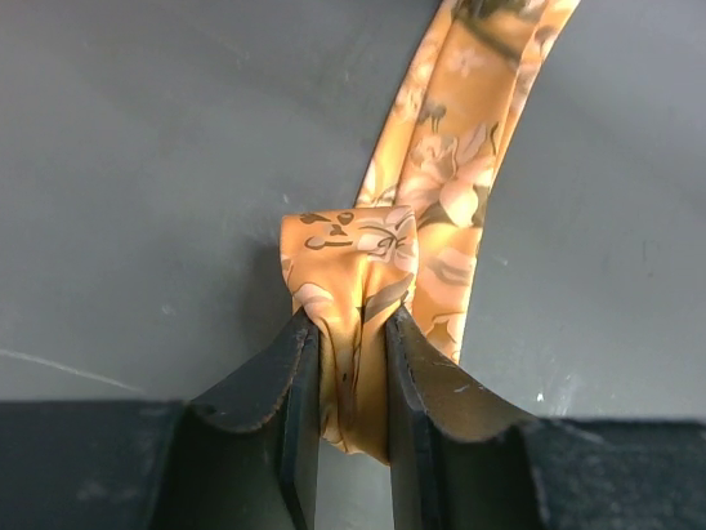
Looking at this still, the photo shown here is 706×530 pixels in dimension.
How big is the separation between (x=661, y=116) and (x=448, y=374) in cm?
22.4

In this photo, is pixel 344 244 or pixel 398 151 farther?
pixel 398 151

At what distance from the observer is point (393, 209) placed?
138 mm

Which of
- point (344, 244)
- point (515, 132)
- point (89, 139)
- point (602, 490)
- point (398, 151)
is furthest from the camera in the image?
point (515, 132)

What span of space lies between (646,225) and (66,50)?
9.63 inches

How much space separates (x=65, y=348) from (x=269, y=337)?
0.06 m

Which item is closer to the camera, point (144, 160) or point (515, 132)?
point (144, 160)

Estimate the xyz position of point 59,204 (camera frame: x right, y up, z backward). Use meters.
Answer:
(-0.092, 0.019, -0.156)

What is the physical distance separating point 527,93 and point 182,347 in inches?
6.80

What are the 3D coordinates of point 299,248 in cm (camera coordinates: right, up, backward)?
(-1.4, 0.5, -13.4)

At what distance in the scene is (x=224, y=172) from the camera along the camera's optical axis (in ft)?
0.57

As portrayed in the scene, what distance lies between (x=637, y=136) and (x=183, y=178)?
20.8cm

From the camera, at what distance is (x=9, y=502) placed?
31 millimetres

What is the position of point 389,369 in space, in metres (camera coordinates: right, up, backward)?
(0.009, -0.025, -0.120)

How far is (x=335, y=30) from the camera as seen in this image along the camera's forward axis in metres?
0.20

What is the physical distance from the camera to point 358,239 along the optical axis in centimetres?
13.4

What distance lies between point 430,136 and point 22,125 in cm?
14.2

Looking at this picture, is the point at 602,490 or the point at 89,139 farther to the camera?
the point at 89,139

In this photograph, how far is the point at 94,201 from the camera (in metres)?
0.16

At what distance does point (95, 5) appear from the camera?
0.17m

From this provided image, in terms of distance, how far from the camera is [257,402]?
8.0 cm

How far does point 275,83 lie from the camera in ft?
0.61

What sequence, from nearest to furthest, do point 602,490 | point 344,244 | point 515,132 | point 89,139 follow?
1. point 602,490
2. point 344,244
3. point 89,139
4. point 515,132
